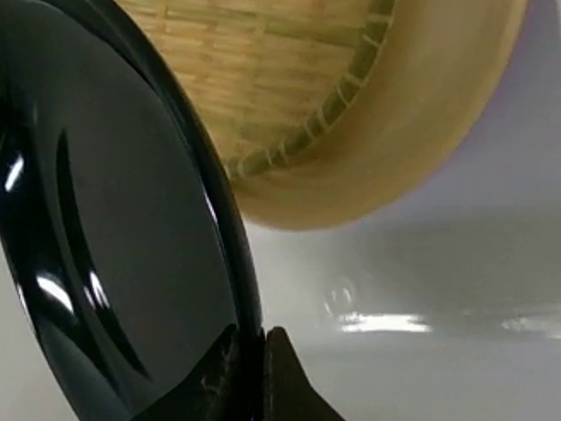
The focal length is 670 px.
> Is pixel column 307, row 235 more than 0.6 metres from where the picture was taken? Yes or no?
no
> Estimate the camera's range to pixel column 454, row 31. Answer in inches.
around 9.3 inches
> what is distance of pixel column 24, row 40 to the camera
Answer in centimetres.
around 18.6 centimetres
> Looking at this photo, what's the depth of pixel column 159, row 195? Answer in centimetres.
around 17.7 centimetres
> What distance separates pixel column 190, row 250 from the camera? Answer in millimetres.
around 174 millimetres
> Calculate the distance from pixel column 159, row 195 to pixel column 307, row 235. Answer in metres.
around 0.149 metres
